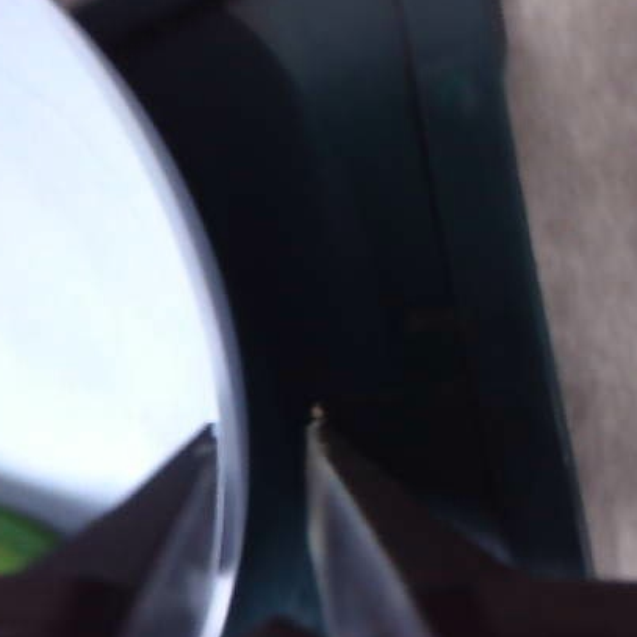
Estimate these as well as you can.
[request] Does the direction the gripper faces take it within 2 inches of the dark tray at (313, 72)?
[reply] no
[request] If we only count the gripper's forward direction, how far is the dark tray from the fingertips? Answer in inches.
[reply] It's 1.0 inches.
